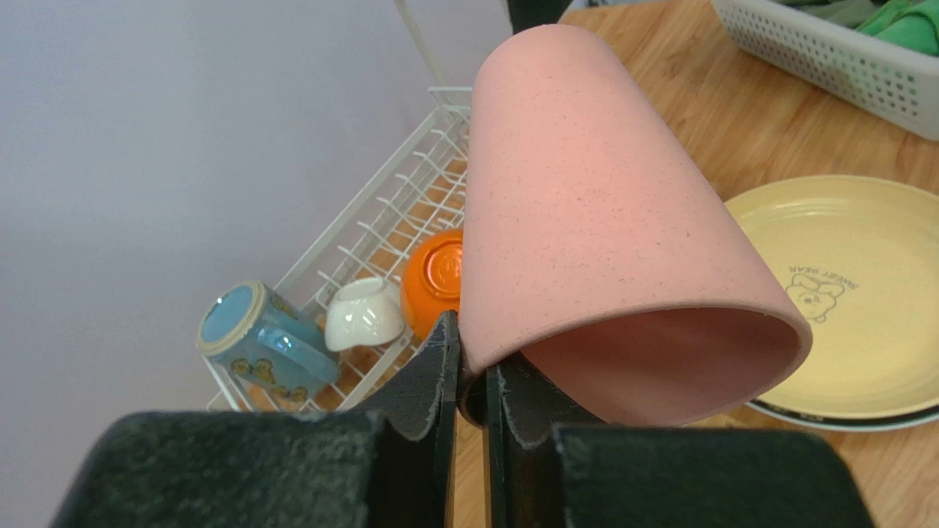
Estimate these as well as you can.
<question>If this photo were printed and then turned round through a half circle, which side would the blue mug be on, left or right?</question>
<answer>right</answer>
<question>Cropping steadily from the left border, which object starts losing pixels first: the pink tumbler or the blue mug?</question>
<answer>the blue mug</answer>
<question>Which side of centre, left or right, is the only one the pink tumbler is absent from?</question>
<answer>left</answer>
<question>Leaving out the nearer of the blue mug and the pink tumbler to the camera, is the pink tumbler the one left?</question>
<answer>no</answer>
